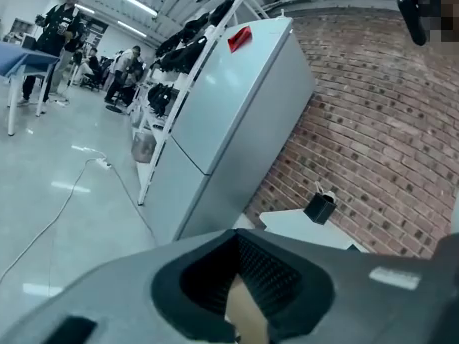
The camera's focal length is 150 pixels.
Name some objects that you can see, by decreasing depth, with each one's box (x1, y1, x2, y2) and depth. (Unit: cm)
- red cloth: [228, 26, 252, 53]; 67.5 cm
- white refrigerator: [144, 18, 315, 245]; 62.0 cm
- black pen holder: [304, 193, 336, 224]; 61.0 cm
- white table: [260, 209, 368, 252]; 50.0 cm

